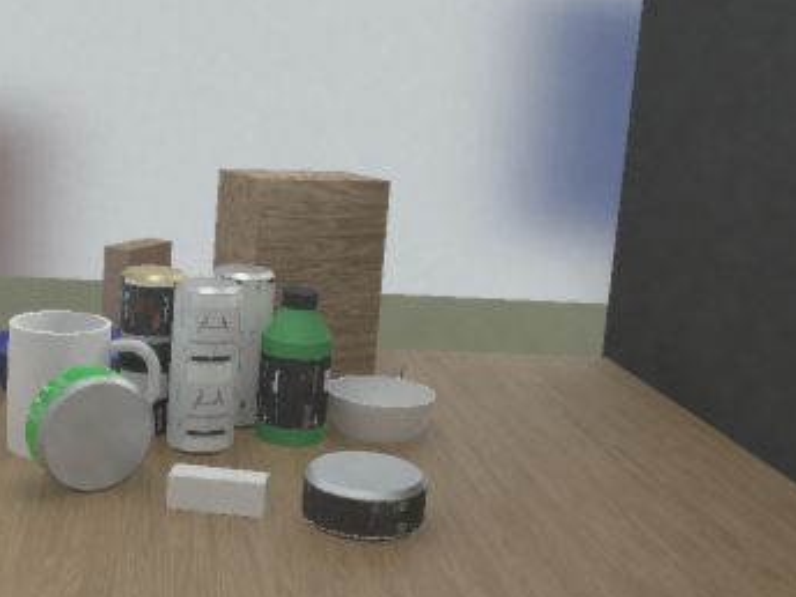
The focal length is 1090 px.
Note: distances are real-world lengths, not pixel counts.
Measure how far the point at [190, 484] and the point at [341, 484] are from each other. 10.5 centimetres
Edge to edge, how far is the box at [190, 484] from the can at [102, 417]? 2.5 centimetres
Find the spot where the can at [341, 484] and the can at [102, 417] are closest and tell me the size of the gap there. 11.3 centimetres
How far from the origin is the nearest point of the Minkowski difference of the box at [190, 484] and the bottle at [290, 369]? 12.9 centimetres
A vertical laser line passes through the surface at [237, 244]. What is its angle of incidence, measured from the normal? 90°
